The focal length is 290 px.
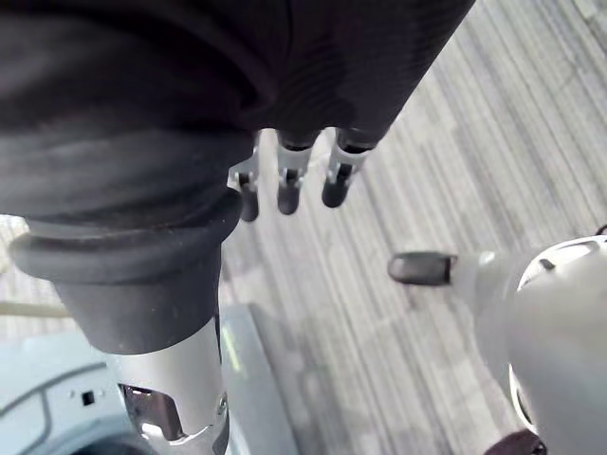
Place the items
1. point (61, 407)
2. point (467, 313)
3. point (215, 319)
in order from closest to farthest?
point (215, 319) < point (61, 407) < point (467, 313)

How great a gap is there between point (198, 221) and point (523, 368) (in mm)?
236

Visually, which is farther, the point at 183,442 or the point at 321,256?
the point at 321,256

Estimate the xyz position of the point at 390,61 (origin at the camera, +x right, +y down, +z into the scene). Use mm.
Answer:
(29, -54, 87)

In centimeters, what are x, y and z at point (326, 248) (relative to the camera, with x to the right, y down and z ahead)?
(7.9, 2.4, 70.2)

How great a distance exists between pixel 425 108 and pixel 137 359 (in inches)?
29.06

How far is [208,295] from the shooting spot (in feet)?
0.268

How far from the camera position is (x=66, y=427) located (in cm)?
31.2

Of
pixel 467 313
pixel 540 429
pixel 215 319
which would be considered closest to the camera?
pixel 215 319

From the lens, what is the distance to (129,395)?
0.086 m

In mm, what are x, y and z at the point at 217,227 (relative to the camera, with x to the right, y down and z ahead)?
(-17, -3, 65)

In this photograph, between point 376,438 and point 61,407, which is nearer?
point 61,407

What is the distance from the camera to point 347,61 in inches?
3.29

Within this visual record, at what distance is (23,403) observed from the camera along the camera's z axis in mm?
291

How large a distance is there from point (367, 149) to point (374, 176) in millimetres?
563

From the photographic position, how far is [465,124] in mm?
615

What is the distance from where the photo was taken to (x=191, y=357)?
0.265 feet

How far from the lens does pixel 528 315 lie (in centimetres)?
20.5

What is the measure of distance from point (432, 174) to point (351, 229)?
21.0 centimetres

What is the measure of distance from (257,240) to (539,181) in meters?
0.638

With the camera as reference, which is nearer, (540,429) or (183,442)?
(183,442)

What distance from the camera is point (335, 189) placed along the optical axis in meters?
0.186

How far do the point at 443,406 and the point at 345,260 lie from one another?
35.6cm
